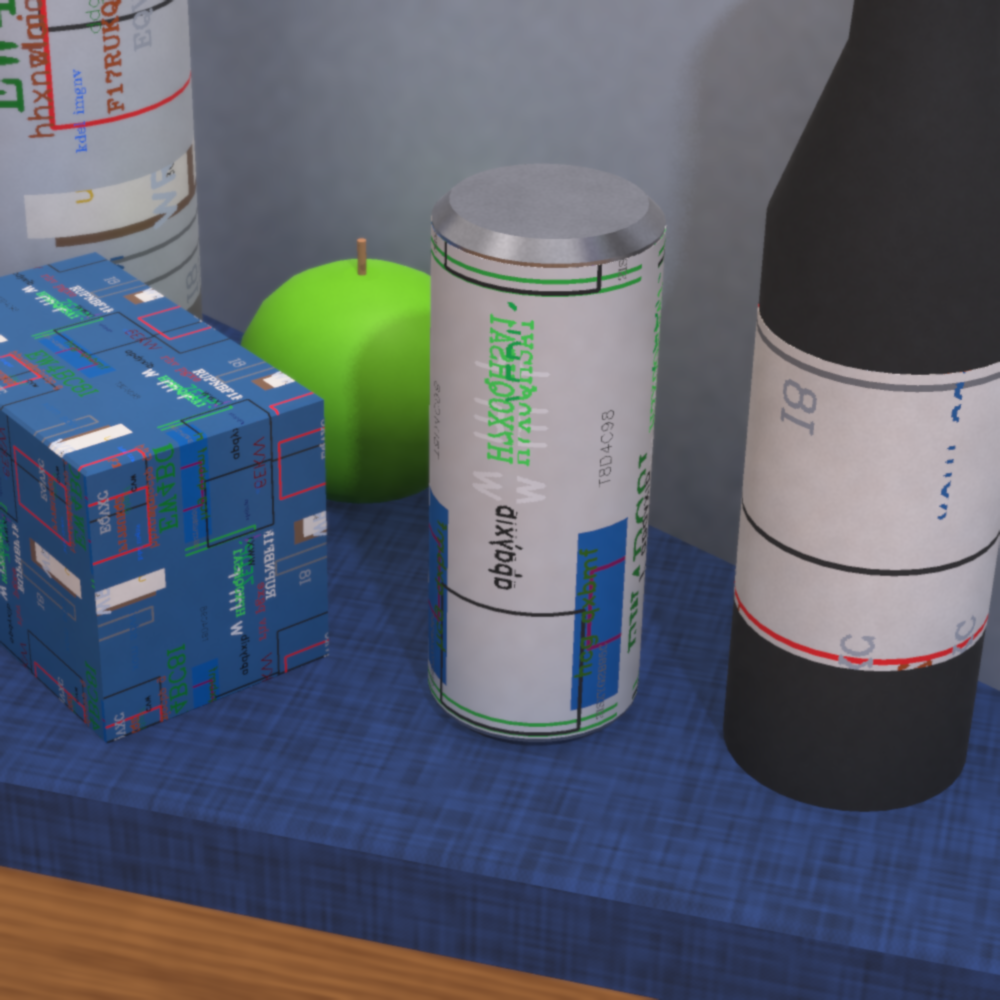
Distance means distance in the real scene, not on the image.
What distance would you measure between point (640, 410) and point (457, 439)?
42 millimetres

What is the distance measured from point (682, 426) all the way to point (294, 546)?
0.12m

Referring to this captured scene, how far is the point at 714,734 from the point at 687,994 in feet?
0.24

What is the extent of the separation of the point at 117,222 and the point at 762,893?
27.0cm

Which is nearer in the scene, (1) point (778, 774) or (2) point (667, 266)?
(1) point (778, 774)

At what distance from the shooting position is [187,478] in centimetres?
53.5

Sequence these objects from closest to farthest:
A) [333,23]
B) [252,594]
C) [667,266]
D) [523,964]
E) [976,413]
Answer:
[976,413] < [523,964] < [252,594] < [667,266] < [333,23]

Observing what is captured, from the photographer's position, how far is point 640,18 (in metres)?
0.59

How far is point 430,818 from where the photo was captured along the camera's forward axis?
0.53 metres

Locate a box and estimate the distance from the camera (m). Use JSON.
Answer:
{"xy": [151, 501], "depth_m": 0.531}

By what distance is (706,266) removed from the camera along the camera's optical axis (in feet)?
1.98

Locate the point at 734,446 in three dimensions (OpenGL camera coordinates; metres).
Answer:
(0.064, 0.015, -0.618)

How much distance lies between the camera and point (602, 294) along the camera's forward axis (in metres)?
0.50

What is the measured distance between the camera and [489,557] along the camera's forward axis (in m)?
0.53

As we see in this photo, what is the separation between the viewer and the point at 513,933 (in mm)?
522

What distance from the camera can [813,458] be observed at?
1.630ft

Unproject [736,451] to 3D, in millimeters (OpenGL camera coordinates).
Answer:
(64, 13, -618)

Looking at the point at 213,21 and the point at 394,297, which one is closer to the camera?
the point at 394,297
